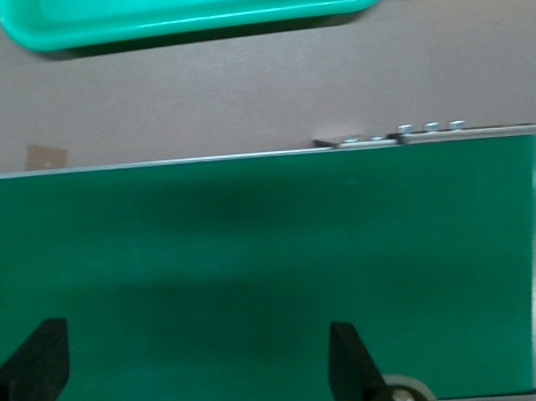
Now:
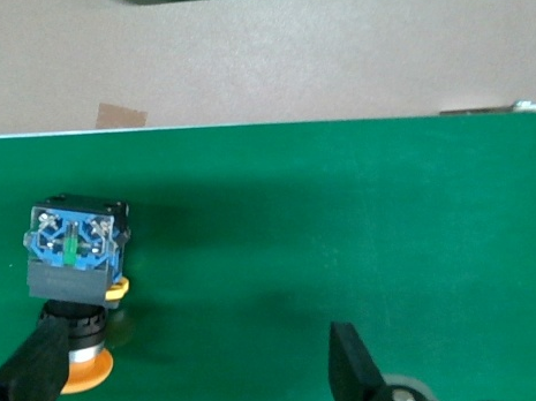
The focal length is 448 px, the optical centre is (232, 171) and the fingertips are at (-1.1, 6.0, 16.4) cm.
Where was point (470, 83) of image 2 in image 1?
[336, 115]
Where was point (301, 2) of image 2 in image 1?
[190, 53]
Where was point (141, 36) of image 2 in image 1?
[59, 87]
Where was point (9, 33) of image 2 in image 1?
out of view
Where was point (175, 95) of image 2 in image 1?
[90, 134]
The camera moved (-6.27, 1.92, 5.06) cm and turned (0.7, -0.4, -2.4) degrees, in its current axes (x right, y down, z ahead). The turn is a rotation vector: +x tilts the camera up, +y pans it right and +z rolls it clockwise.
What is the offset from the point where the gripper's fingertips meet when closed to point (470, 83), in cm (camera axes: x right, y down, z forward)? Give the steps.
Same point in image 1: (336, 115)
Lens distortion: small
With the camera's turn undone = (336, 115) rotated by (-0.7, 0.4, 2.4) degrees = (341, 125)
Disparity in x = 341 - 470 = -129 px
Pixels from centre = 341 - 232 = 109 px
Depth = (focal length · move right - pixels from centre · move ahead) / disparity = (448 · (-6.27) - 109 · 5.06) / (-129) = (-2808.96 - 551.54) / (-129) = -3360.5 / (-129) = 26.1 cm
Right of the camera ≈ 14.1 cm
Down from the camera ≈ -5.2 cm
From the fingertips = (right, down, depth) - fingertips = (14.1, -5.2, 26.1) - (-1.1, 6.0, 16.4) = (15.2, -11.2, 9.7) cm
Between the fingers? no
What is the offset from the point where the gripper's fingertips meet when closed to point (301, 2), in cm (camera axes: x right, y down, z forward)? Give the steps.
Same point in image 1: (190, 53)
Lens distortion: small
With the camera's turn undone = (190, 53) rotated by (-0.7, 0.4, 2.4) degrees = (198, 57)
Disparity in x = 198 - 301 = -103 px
Pixels from centre = 198 - 232 = -34 px
Depth = (focal length · move right - pixels from centre · move ahead) / disparity = (448 · (-6.27) - (-34) · 5.06) / (-103) = (-2808.96 - (-172.04)) / (-103) = -2636.92 / (-103) = 25.6 cm
Right of the camera = (x - centre x) · depth / focal length = (301 - 232) · 25.6 / 448 = 3.9 cm
Down from the camera = (y - centre y) · depth / focal length = (2 - 171) · 25.6 / 448 = -9.7 cm
From the fingertips = (right, down, depth) - fingertips = (3.9, -9.7, 25.6) - (-1.1, 6.0, 16.4) = (5.0, -15.7, 9.2) cm
Between the fingers? no
